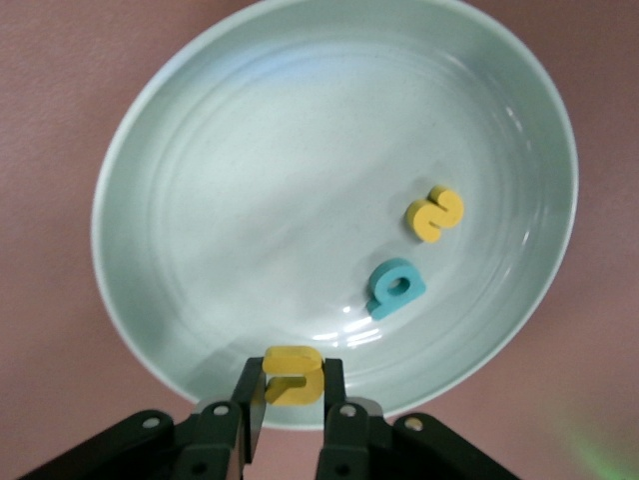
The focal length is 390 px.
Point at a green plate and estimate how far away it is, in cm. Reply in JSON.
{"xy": [329, 200], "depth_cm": 17.1}
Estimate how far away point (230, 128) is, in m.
0.15
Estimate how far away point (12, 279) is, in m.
0.17
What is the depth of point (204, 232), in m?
0.17
